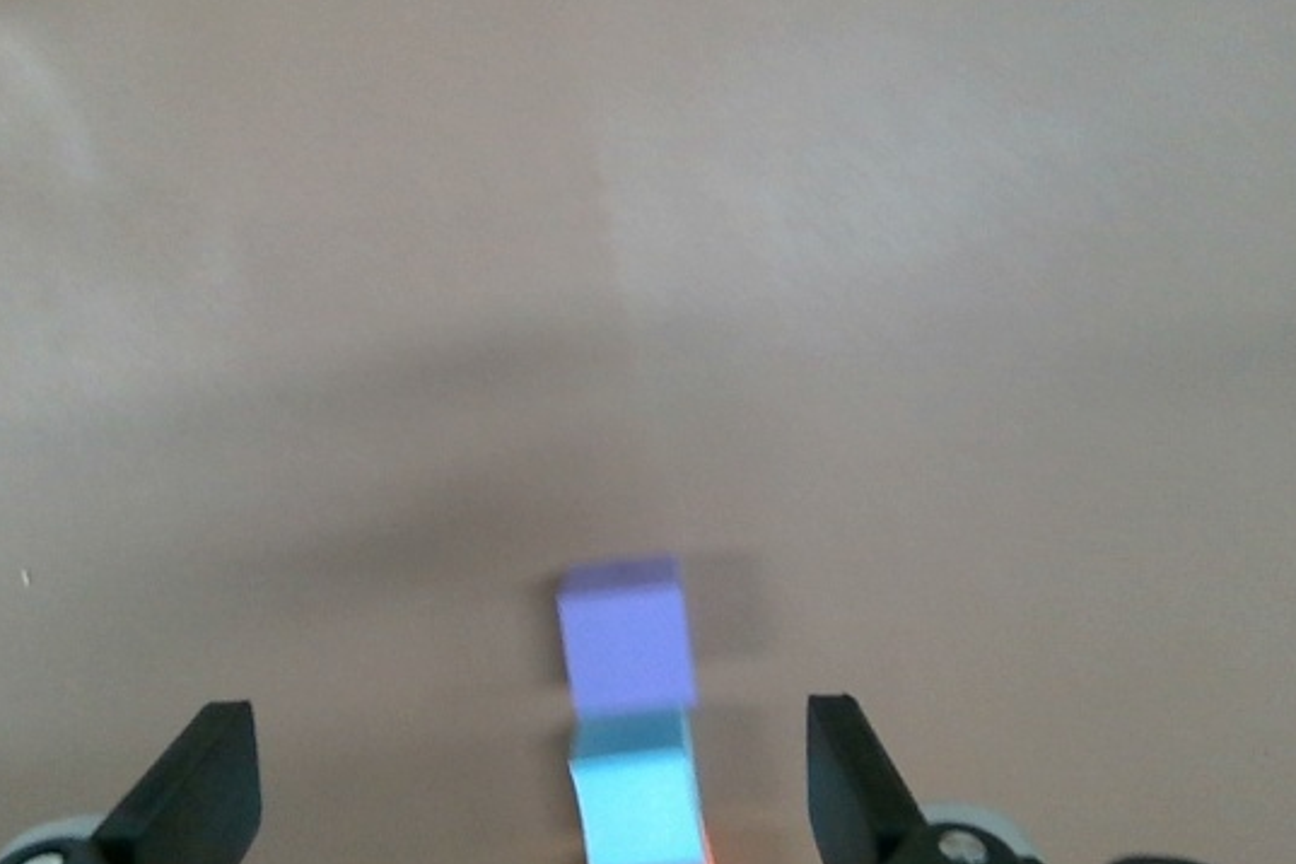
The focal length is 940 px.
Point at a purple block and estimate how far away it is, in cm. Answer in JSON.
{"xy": [623, 633], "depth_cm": 46.1}
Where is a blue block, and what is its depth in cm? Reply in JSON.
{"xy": [638, 812], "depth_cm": 47.0}
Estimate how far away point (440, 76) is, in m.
0.493
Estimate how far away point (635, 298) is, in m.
0.500
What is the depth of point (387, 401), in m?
0.516
